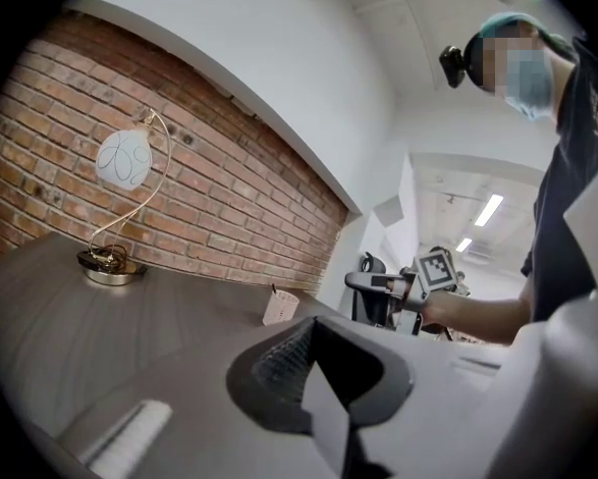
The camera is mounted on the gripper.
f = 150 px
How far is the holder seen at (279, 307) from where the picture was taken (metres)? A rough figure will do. From where the picture was taken, the holder seen at (279, 307) is about 0.41 metres away.
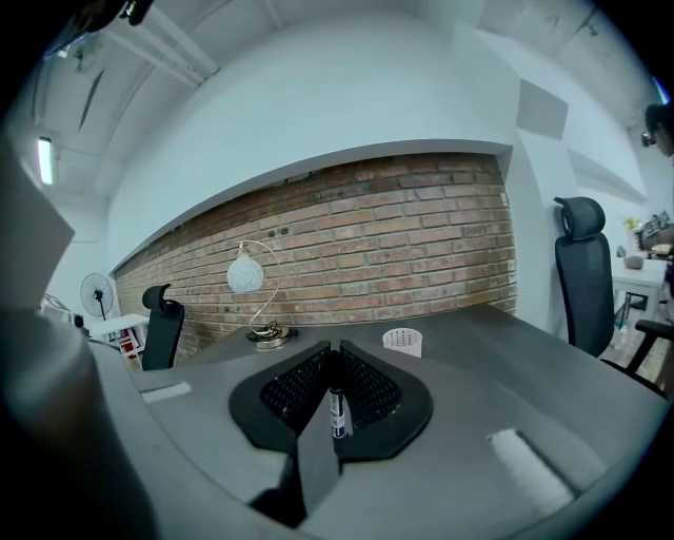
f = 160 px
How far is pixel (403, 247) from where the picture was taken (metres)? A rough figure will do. From where the picture was taken, pixel (403, 247) is about 0.60 metres away.
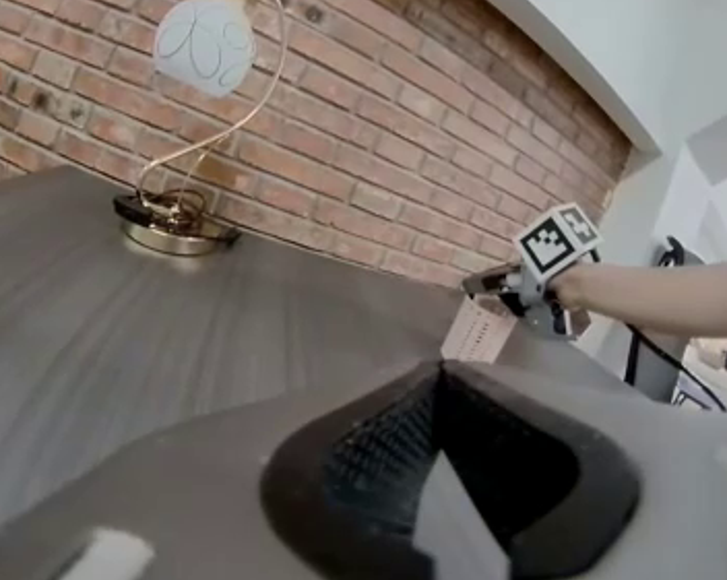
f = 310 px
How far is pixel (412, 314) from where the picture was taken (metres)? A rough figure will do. From where the picture was taken, pixel (412, 314) is about 0.57 metres away.
